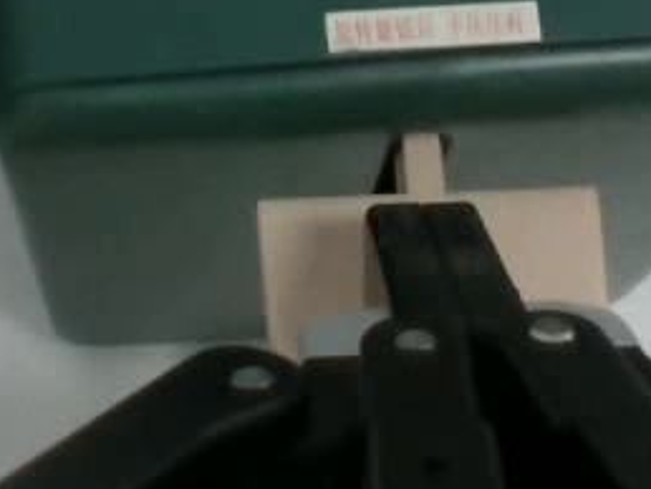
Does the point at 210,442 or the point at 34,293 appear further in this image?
the point at 34,293

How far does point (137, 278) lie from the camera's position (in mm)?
290

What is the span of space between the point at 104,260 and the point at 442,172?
77 millimetres

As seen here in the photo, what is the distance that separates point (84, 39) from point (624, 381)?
3.99 inches

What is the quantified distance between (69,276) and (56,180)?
6.3cm

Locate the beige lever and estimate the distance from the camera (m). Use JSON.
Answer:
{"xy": [531, 255], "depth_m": 0.229}

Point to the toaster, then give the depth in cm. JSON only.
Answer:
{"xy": [379, 13], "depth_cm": 21.5}

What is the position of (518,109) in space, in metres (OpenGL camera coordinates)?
(0.027, 0.019, -0.221)

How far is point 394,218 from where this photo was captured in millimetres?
196

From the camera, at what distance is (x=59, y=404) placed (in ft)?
1.163

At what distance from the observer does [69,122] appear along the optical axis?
0.211m

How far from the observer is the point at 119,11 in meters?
0.212

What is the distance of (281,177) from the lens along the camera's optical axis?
23.6 cm

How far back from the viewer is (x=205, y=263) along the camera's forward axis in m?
0.284

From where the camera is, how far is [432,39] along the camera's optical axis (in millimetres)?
215

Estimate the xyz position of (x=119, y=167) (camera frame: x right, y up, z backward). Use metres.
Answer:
(-0.030, 0.011, -0.223)

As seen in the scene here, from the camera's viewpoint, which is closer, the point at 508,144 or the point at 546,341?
the point at 546,341

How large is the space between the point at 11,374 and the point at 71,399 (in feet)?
0.051
